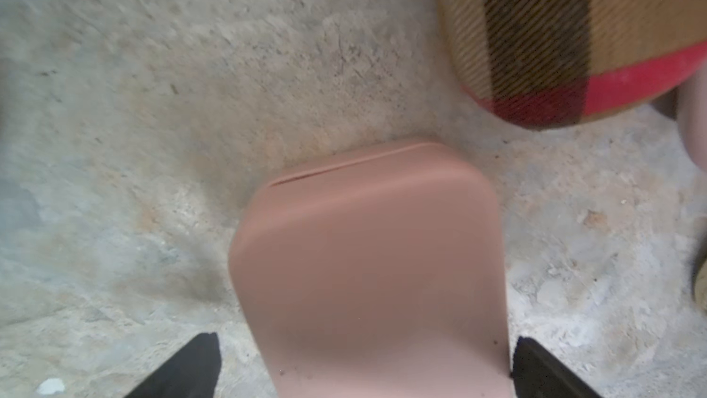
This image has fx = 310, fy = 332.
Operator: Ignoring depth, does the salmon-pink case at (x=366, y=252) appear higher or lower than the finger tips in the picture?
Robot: higher
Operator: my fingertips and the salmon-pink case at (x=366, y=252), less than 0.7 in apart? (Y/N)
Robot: N
